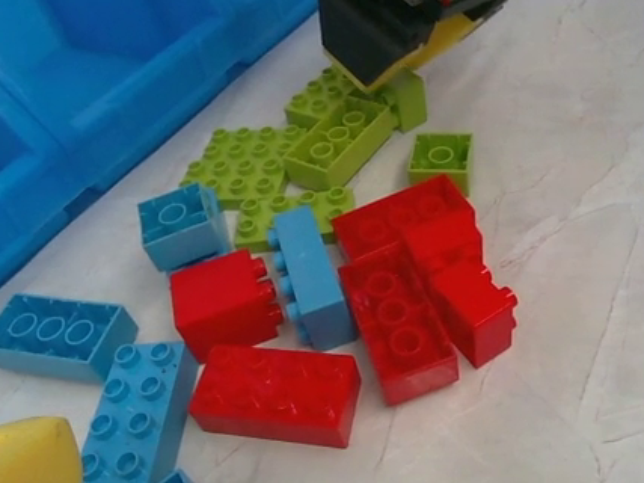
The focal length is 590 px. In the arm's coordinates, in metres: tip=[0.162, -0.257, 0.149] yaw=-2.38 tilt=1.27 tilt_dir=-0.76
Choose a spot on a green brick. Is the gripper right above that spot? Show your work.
Green brick: at (439, 154)
Where the gripper would land: below the picture
Offset right in the picture ≈ 0.022 m
Offset up in the picture ≈ 0.216 m
Picture right, in the arm's axes = (cos(yaw), sin(yaw)) = (cos(-2.38), sin(-2.38)) = (-0.724, -0.690)
Picture up, in the arm's axes = (-sin(yaw), cos(yaw)) = (0.690, -0.724)
Move = offset right × picture right + offset up × picture up = 0.022 × (-0.724, -0.690) + 0.216 × (0.690, -0.724) = (0.133, -0.172) m
Goal = tip + move = (0.162, -0.257) + (0.133, -0.172) = (0.295, -0.429) m
Distance to move = √(0.133² + (-0.172)²) = 0.217 m
Lined up (within 0.02 m)? 0.217 ≥ 0.02, so no
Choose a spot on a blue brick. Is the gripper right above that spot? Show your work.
Blue brick: at (130, 450)
Where the gripper would land: below the picture
Offset right in the picture ≈ -0.110 m
Offset up in the picture ≈ 0.061 m
Picture right, in the arm's axes = (cos(yaw), sin(yaw)) = (cos(-2.38), sin(-2.38)) = (-0.724, -0.690)
Picture up, in the arm's axes = (-sin(yaw), cos(yaw)) = (0.690, -0.724)
Move = offset right × picture right + offset up × picture up = -0.110 × (-0.724, -0.690) + 0.061 × (0.690, -0.724) = (0.122, 0.032) m
Goal = tip + move = (0.162, -0.257) + (0.122, 0.032) = (0.284, -0.225) m
Distance to move = √(0.122² + 0.032²) = 0.126 m
Lined up (within 0.02 m)? 0.126 ≥ 0.02, so no
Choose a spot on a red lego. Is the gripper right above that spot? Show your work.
Red lego: at (284, 396)
Where the gripper would land: below the picture
Offset right in the picture ≈ -0.051 m
Offset up in the picture ≈ 0.078 m
Picture right, in the arm's axes = (cos(yaw), sin(yaw)) = (cos(-2.38), sin(-2.38)) = (-0.724, -0.690)
Picture up, in the arm's axes = (-sin(yaw), cos(yaw)) = (0.690, -0.724)
Move = offset right × picture right + offset up × picture up = -0.051 × (-0.724, -0.690) + 0.078 × (0.690, -0.724) = (0.091, -0.021) m
Goal = tip + move = (0.162, -0.257) + (0.091, -0.021) = (0.253, -0.278) m
Distance to move = √(0.091² + (-0.021)²) = 0.093 m
Lined up (within 0.02 m)? 0.093 ≥ 0.02, so no
